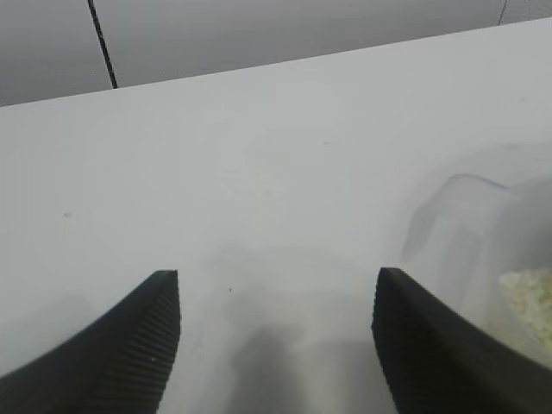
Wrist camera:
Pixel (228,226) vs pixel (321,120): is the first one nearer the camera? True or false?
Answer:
True.
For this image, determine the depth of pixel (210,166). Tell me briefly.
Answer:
Along the camera's viewing axis, pixel (210,166) is 10.0 in out.
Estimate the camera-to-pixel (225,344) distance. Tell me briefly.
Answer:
Pixel (225,344) sits 6.9 in from the camera.
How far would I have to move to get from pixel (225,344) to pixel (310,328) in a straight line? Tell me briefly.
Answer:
The actual distance between pixel (225,344) and pixel (310,328) is close to 1.4 in.
